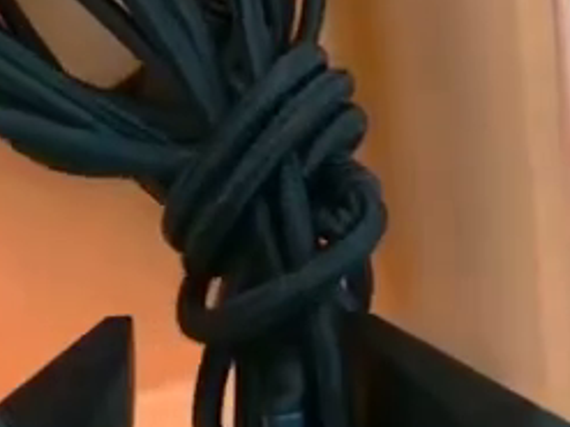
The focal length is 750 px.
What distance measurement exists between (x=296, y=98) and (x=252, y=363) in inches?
1.37

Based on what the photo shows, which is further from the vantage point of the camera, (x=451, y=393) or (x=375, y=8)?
(x=375, y=8)

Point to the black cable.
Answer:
[183, 100]

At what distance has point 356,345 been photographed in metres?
0.100

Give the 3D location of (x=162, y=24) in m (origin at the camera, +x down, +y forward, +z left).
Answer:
(-0.026, 0.102, 0.017)

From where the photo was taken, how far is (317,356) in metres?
0.094

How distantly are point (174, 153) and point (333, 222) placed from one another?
2.3 centimetres

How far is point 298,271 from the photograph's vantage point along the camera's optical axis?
9.5 centimetres

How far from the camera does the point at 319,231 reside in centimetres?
10.1

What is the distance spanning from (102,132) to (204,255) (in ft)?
0.069

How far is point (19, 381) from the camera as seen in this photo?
158 mm

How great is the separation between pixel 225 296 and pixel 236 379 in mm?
11

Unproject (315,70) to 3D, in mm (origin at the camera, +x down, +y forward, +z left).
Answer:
(-19, 102, -4)

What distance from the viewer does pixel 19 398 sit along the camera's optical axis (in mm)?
73

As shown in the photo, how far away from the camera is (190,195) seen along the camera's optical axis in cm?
9.8

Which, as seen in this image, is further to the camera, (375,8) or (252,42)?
(375,8)

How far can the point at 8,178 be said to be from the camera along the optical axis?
14.8 centimetres

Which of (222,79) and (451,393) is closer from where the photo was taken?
(451,393)
